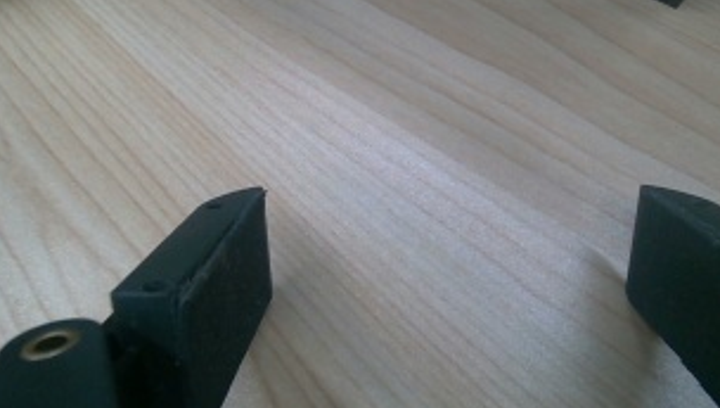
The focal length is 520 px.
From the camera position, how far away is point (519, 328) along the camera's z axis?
0.137 metres

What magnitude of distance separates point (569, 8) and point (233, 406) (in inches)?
6.90

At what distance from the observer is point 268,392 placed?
0.136m

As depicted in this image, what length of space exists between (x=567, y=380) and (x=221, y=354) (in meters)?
0.092

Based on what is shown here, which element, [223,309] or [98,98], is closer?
[223,309]

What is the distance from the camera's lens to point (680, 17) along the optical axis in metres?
0.181

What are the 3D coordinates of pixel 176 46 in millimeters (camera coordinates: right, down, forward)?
(-67, -58, 191)

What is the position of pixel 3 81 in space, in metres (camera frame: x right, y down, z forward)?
(-0.125, -0.043, 0.189)

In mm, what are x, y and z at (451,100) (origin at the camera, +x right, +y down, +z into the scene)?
(31, -35, 171)

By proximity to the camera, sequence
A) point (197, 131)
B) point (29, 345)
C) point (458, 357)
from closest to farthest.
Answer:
1. point (29, 345)
2. point (458, 357)
3. point (197, 131)

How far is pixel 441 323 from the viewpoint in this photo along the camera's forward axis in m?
0.139

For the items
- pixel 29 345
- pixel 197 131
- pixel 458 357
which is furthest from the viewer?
pixel 197 131

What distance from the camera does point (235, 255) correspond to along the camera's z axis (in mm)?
86

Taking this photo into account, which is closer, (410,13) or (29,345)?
(29,345)

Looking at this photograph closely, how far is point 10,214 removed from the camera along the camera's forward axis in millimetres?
165

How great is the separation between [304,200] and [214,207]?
6.5 cm

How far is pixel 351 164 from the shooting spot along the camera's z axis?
16.3 cm

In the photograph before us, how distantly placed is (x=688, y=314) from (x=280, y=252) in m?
0.105

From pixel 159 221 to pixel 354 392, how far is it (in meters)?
0.077

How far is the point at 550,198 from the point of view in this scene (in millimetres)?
153

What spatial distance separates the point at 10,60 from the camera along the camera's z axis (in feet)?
0.635

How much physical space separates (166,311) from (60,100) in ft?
0.487
